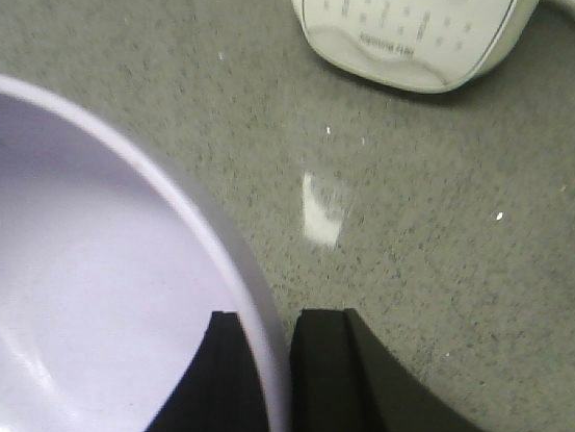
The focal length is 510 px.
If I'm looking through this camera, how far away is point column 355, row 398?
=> 8.6cm
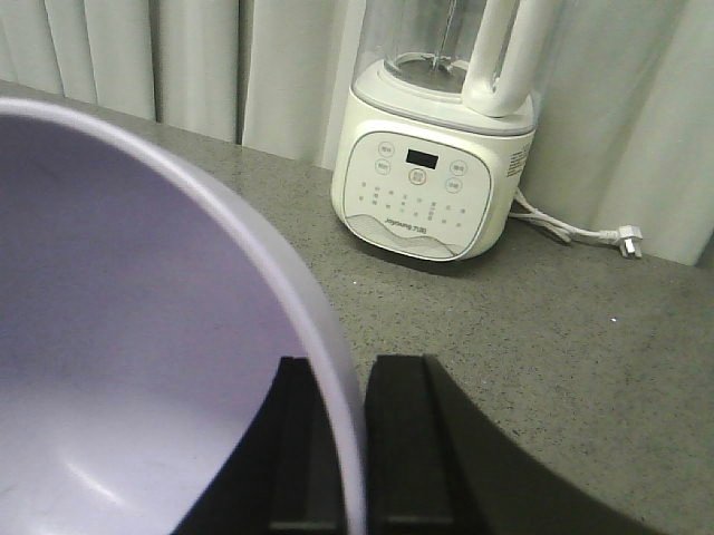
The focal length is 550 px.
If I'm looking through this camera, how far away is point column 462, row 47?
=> 59.5cm
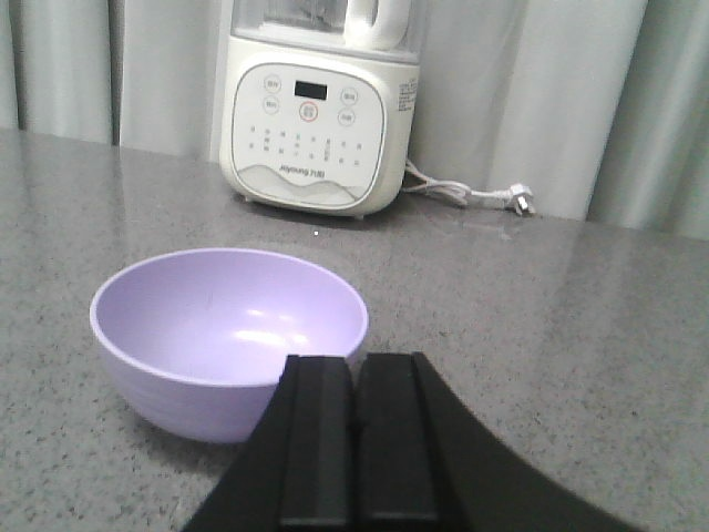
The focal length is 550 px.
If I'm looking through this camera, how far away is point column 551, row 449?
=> 29.7cm
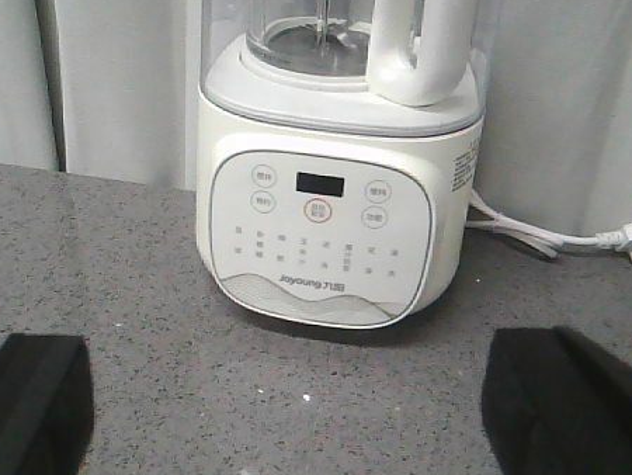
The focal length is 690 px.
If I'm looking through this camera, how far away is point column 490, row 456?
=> 43.8cm
